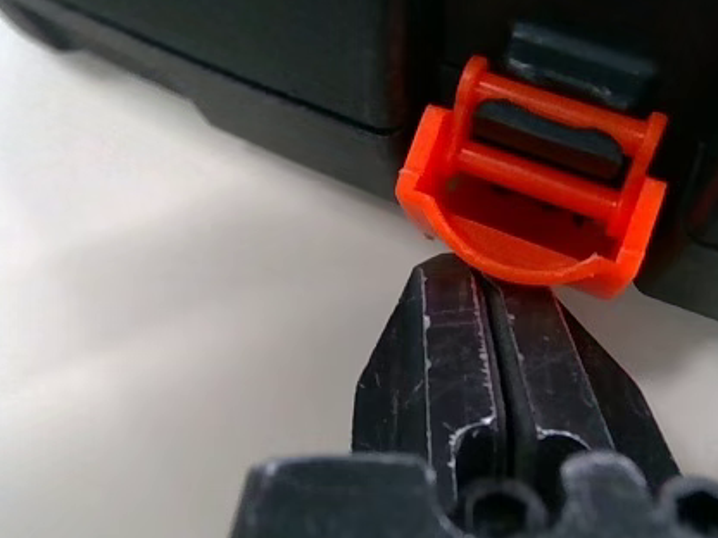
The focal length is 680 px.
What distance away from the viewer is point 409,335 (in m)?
0.072

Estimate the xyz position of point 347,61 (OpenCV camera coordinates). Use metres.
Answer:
(-0.001, -0.024, 0.078)

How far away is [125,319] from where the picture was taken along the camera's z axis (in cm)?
11.3

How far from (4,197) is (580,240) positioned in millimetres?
100

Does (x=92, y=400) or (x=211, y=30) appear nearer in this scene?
(x=211, y=30)

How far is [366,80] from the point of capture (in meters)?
0.081

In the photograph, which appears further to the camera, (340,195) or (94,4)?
(340,195)

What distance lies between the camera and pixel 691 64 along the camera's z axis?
67 millimetres

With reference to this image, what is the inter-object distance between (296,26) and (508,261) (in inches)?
1.37

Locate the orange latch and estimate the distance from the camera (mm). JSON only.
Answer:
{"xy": [535, 187], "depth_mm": 75}

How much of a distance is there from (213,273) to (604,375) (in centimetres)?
6.8

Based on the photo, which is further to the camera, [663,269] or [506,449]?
[663,269]

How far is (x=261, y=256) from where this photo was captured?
114 millimetres

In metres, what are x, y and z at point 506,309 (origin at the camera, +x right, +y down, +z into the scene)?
(0.016, 0.004, 0.075)

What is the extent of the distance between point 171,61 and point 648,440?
79 mm

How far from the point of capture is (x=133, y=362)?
0.110 metres

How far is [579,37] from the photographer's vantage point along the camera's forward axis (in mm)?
73

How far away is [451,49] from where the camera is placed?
83 millimetres
